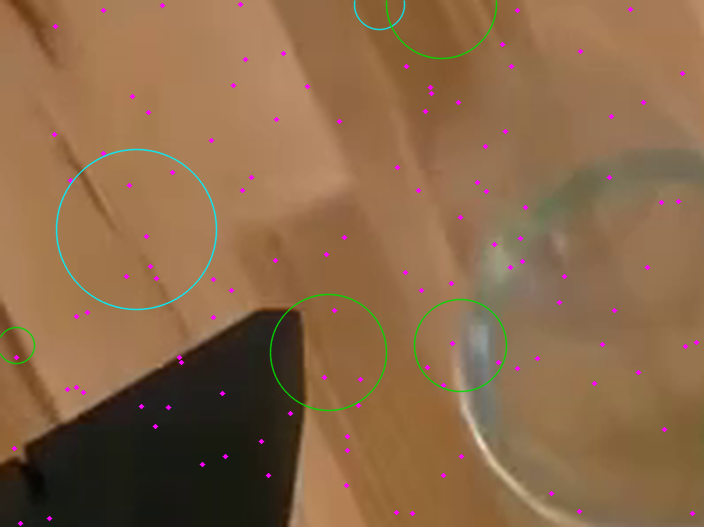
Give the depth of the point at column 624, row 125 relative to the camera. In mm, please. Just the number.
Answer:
262
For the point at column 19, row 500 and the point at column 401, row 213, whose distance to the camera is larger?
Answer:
point at column 401, row 213
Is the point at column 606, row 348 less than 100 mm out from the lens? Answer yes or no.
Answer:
no
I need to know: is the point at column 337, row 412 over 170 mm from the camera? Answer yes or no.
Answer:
yes
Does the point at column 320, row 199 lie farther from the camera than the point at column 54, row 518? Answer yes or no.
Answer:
yes
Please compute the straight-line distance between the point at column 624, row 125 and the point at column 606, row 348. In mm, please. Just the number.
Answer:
54
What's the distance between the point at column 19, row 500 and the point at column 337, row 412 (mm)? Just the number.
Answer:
215
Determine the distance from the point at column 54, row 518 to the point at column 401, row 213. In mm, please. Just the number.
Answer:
206
